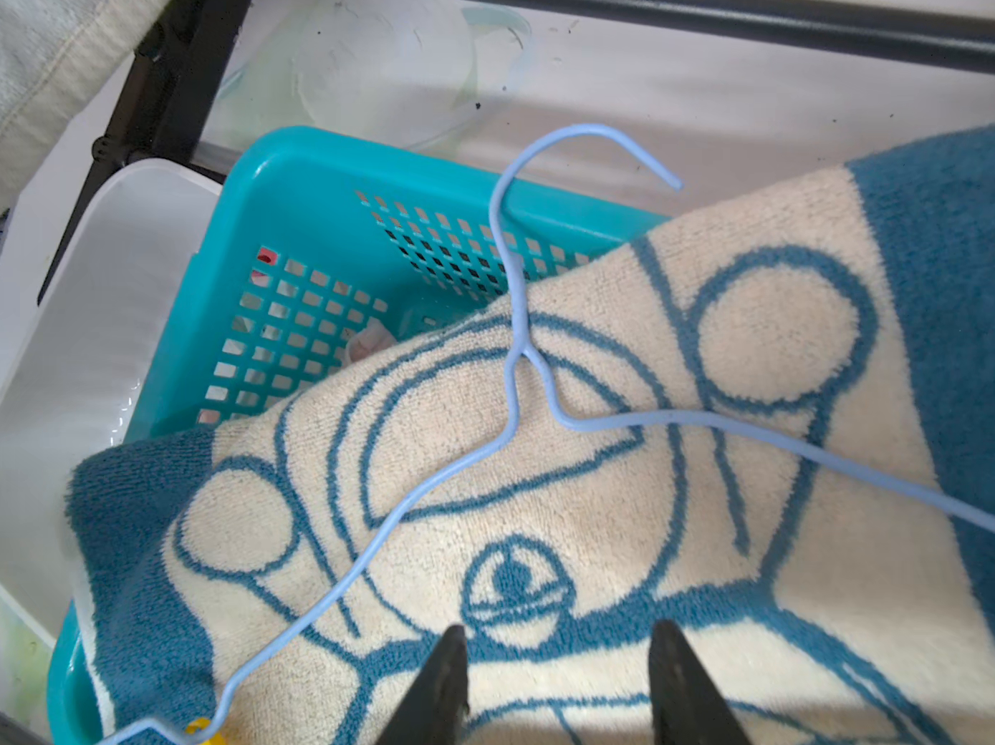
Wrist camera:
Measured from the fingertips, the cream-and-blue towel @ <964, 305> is 116 millimetres away.
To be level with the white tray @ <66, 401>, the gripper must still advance 201 millimetres.
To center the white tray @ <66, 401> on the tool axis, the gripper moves 316 millimetres left and 66 millimetres down.
